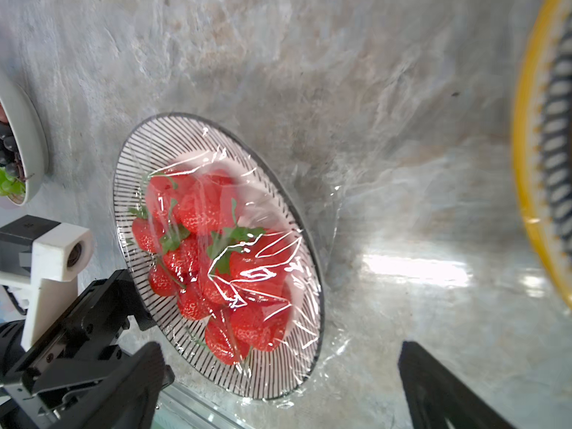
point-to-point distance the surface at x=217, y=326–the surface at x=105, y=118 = 23.1 cm.
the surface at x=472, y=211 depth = 12.0 cm.
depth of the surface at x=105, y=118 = 25.9 cm.
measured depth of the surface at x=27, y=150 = 31.7 cm.
